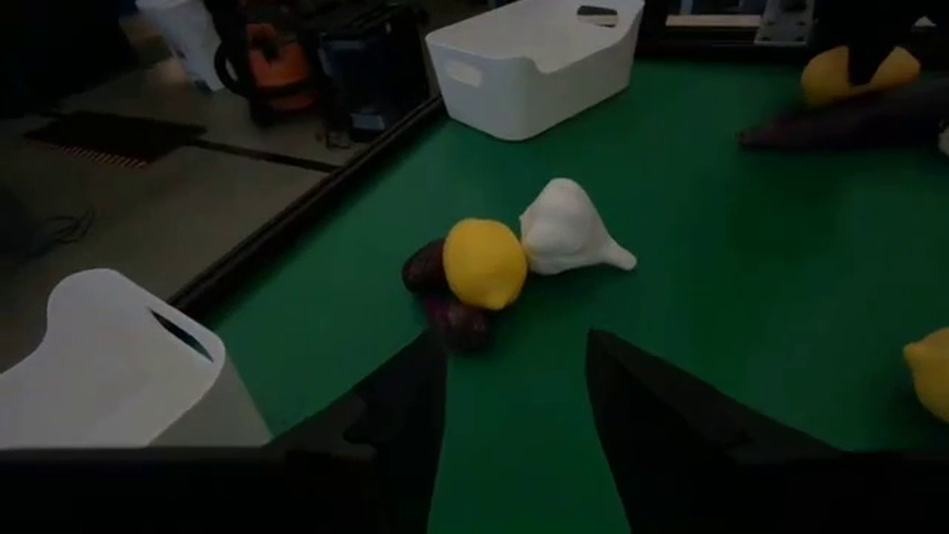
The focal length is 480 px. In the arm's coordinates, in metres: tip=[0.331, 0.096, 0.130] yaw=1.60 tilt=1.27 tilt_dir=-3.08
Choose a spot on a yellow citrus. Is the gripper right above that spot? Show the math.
Yellow citrus: pixel (485, 263)
Spot straight below the gripper: below the picture
Error right in the picture ≈ -0.015 m
Error up in the picture ≈ 0.147 m
Picture right, in the arm's axes = (cos(yaw), sin(yaw)) = (cos(1.60), sin(1.60)) = (-0.029, 1.000)
Picture up, in the arm's axes = (-sin(yaw), cos(yaw)) = (-1.000, -0.029)
Move = error right * picture right + error up * picture up = -0.015 * (-0.029, 1.000) + 0.147 * (-1.000, -0.029) = (-0.147, -0.019) m
Goal = tip + move = (0.331, 0.096) + (-0.147, -0.019) = (0.184, 0.077) m
Distance to move = sqrt((-0.147)^2 + (-0.019)^2) = 0.148 m
Lined up (within 0.02 m)? 0.148 >= 0.02, so no
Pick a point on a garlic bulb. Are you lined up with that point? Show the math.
Garlic bulb: pixel (571, 235)
Spot straight below the gripper: below the picture
Error right in the picture ≈ 0.037 m
Error up in the picture ≈ 0.166 m
Picture right, in the arm's axes = (cos(yaw), sin(yaw)) = (cos(1.60), sin(1.60)) = (-0.029, 1.000)
Picture up, in the arm's axes = (-sin(yaw), cos(yaw)) = (-1.000, -0.029)
Move = error right * picture right + error up * picture up = 0.037 * (-0.029, 1.000) + 0.166 * (-1.000, -0.029) = (-0.167, 0.032) m
Goal = tip + move = (0.331, 0.096) + (-0.167, 0.032) = (0.164, 0.128) m
Distance to move = sqrt((-0.167)^2 + 0.032^2) = 0.170 m
Lined up (within 0.02 m)? 0.170 >= 0.02, so no
